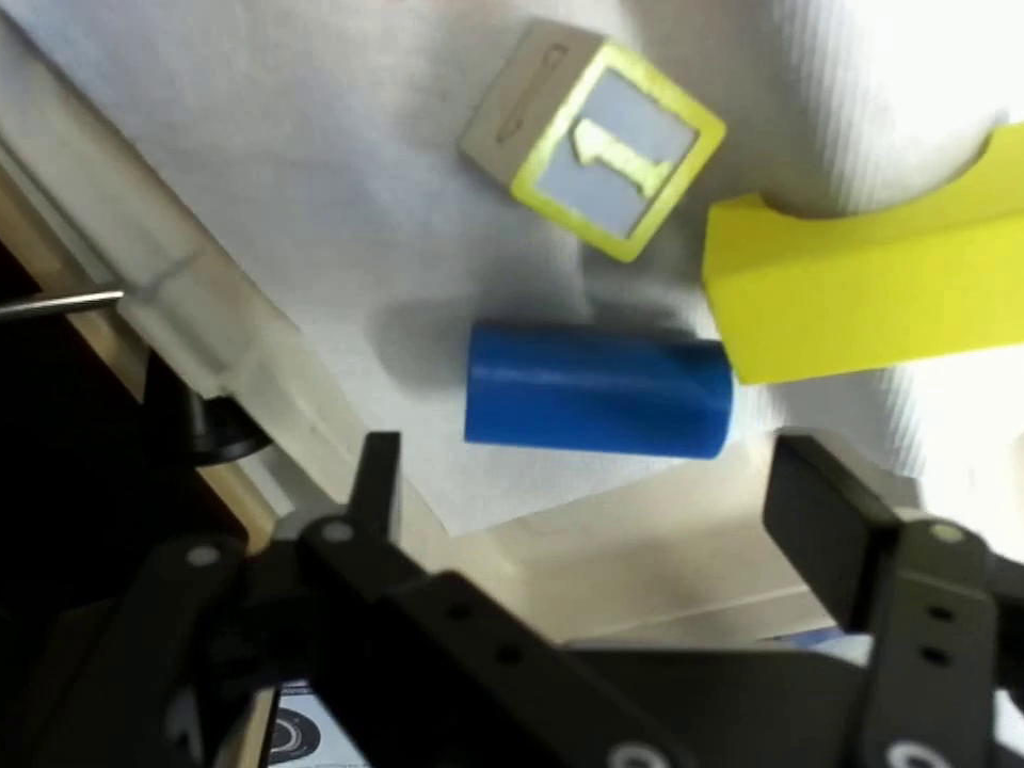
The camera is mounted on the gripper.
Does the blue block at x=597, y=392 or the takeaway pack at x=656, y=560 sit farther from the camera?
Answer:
the takeaway pack
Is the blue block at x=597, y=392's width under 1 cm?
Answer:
no
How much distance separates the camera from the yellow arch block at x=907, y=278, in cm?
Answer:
14.0 cm
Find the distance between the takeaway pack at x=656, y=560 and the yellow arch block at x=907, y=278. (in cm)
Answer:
13.3 cm
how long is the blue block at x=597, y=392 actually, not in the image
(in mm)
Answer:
62 mm
